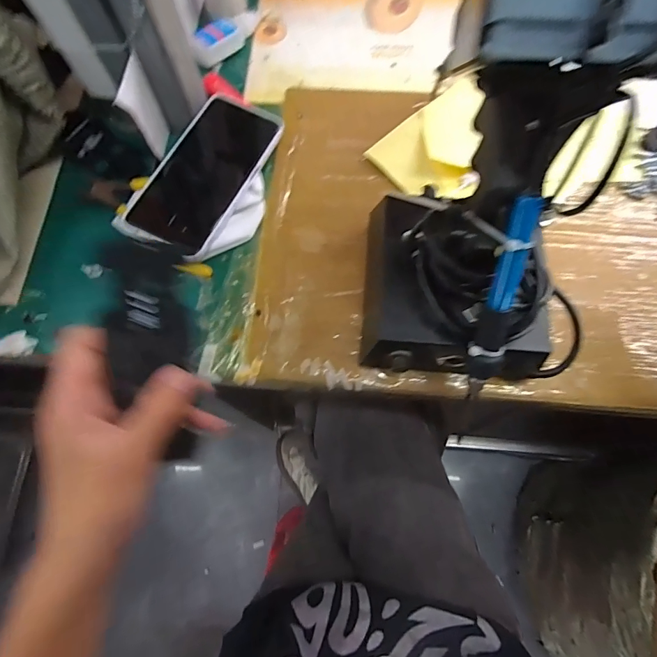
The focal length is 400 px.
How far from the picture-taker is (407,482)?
1.447ft

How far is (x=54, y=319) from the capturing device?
1.104ft

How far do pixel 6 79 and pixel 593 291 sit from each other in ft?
1.713

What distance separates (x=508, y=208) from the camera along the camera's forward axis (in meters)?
0.218

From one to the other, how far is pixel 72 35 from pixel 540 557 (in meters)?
1.096

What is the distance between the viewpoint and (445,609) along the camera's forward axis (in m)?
0.407

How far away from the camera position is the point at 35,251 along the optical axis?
0.360 metres

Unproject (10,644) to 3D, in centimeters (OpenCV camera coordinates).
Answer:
(-15.2, 15.1, 19.2)

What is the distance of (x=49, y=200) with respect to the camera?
38.2cm

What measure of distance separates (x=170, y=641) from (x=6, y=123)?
1.047 meters

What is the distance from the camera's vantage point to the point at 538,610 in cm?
82.5

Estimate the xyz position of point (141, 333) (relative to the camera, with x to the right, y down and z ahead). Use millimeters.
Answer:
(-96, 2, 206)

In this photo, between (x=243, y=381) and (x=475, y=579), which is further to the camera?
(x=475, y=579)

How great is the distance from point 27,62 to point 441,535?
58.3cm

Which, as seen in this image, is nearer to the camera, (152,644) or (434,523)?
(434,523)

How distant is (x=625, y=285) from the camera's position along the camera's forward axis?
35.1 cm

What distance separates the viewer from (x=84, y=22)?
1.031 ft

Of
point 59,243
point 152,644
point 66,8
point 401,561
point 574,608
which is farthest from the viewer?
point 152,644

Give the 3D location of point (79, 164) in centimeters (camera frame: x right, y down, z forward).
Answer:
(-24.6, -16.3, 39.6)

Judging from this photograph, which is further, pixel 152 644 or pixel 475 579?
pixel 152 644

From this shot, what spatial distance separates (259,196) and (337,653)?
1.400 ft

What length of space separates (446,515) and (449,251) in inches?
13.13

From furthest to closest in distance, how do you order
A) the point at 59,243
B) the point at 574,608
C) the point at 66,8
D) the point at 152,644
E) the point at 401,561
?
the point at 152,644 → the point at 574,608 → the point at 401,561 → the point at 59,243 → the point at 66,8
